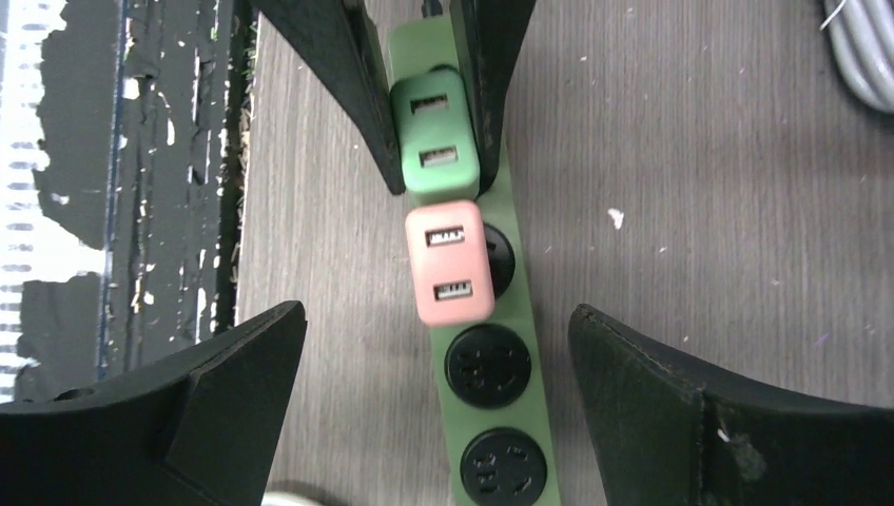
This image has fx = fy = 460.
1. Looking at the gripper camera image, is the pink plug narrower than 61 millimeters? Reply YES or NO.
YES
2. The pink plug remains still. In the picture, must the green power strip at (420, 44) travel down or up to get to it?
down
